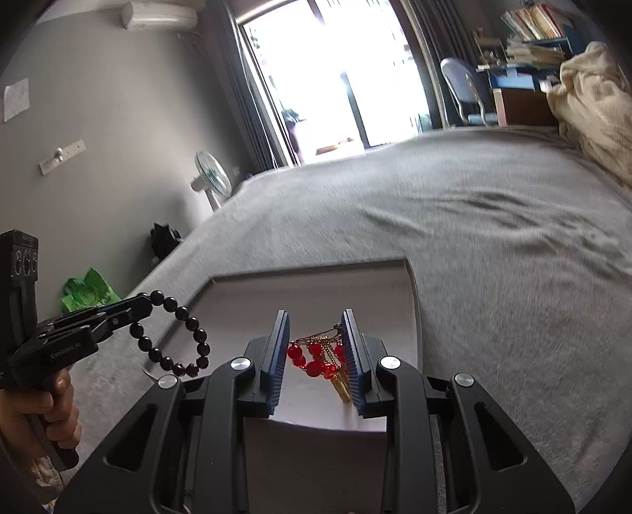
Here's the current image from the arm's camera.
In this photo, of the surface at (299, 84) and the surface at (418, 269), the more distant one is the surface at (299, 84).
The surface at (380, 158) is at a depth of 74.5 cm.
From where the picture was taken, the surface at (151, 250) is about 139.4 cm away.
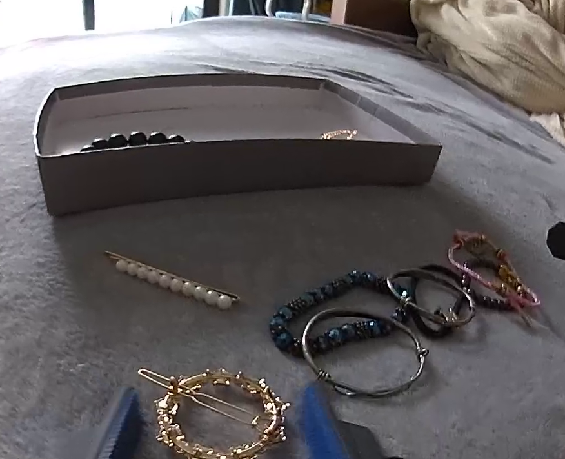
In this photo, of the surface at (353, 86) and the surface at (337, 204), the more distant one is the surface at (353, 86).
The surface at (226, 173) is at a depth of 23.1 cm.
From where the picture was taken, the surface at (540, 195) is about 37.9 cm away.
